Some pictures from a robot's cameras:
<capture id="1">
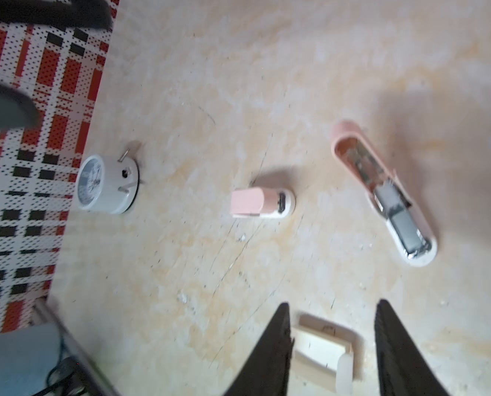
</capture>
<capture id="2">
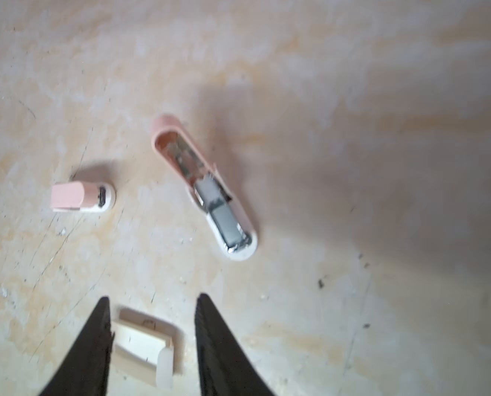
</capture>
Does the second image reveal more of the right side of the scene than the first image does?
Yes
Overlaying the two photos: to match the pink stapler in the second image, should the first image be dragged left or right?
Left
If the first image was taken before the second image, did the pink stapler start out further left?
No
